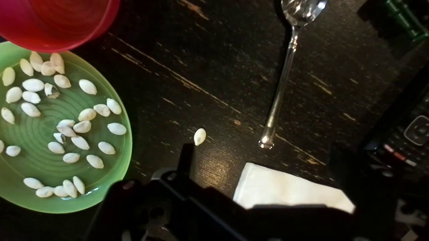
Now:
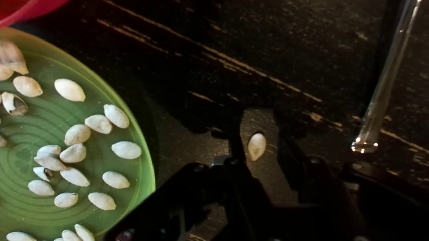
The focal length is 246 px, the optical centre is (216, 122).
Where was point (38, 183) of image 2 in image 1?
[54, 144]
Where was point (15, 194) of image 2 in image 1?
[37, 150]
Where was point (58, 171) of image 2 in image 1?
[70, 137]
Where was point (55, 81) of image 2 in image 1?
[80, 80]
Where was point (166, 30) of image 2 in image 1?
[151, 59]
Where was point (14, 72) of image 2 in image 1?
[55, 72]
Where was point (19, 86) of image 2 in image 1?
[57, 80]
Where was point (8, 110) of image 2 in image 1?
[46, 94]
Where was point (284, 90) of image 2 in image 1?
[218, 103]
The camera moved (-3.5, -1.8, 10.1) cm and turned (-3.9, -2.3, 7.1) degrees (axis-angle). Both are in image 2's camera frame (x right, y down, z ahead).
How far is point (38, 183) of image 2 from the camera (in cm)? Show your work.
Match in image 1: (54, 144)
Lens distortion: small
Corrected for the turn = (54, 144) rotated by (3.9, 2.3, -7.1) degrees = (72, 146)
Parallax in y = 146 - 183 = -37 px
Pixels from centre = 146 - 122 = 24 px
Depth = (focal length * move down - pixels from centre * move ahead) / parallax = (246 * (-1.8) - 24 * 10.1) / (-37) = (-442.8 - 242.4) / (-37) = -685.2 / (-37) = 18.5 cm
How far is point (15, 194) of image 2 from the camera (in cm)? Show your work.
Match in image 1: (37, 150)
Lens distortion: small
Corrected for the turn = (37, 150) rotated by (3.9, 2.3, -7.1) degrees = (57, 153)
Parallax in x = 57 - 15 = 42 px
Pixels from centre = 57 - 216 = -159 px
Depth = (focal length * move right - pixels from centre * move ahead) / parallax = (246 * (-3.5) - (-159) * 10.1) / 42 = (-861 - (-1605.9)) / 42 = 744.9 / 42 = 17.7 cm
